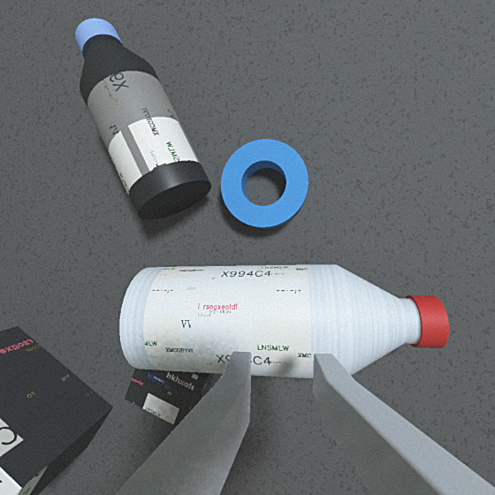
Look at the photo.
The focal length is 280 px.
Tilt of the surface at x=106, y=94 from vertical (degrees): 86 deg
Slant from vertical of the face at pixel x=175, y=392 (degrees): 90 deg
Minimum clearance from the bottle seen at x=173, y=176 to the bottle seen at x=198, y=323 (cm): 3.5 cm
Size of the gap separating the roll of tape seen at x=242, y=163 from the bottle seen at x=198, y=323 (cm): 2.8 cm
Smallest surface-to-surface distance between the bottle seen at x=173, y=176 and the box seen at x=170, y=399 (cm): 10.1 cm
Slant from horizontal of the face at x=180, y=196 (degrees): 90 deg
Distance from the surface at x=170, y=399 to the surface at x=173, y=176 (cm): 16.7 cm
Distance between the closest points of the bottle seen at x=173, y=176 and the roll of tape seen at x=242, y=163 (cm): 0.7 cm
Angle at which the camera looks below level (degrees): 80 deg
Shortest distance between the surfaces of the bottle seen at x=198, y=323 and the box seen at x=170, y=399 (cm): 0.9 cm
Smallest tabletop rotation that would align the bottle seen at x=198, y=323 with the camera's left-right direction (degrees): 2 deg
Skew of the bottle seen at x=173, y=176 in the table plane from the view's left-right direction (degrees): 63 deg
